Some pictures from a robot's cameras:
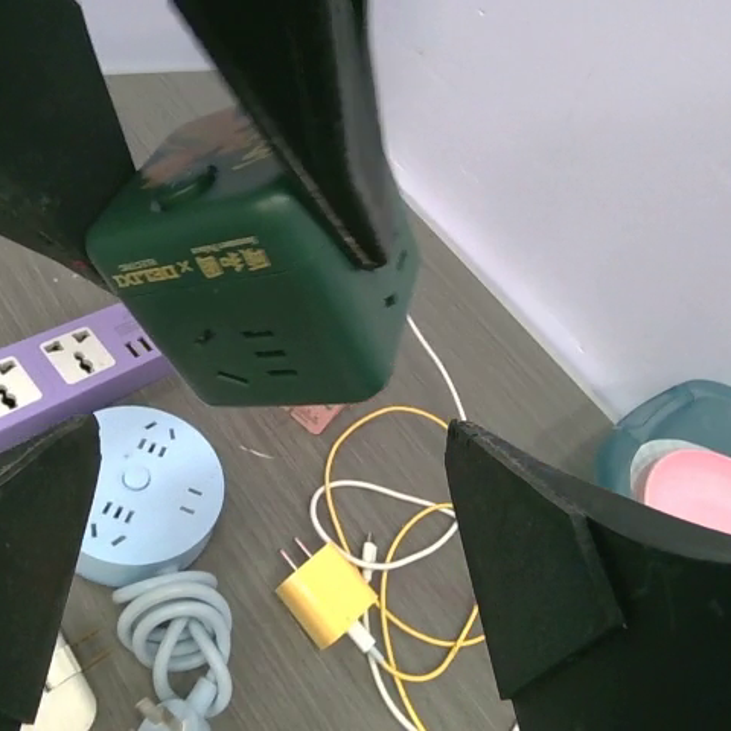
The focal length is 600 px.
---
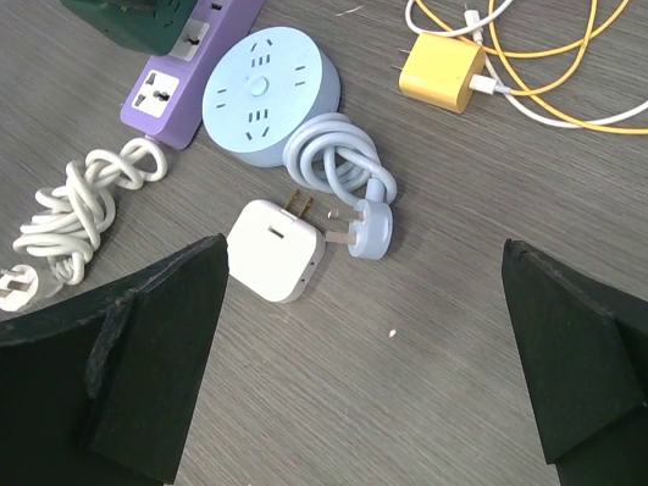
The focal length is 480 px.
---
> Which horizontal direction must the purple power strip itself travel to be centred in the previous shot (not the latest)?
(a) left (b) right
(b)
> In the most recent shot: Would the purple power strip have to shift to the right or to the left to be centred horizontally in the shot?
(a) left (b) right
(b)
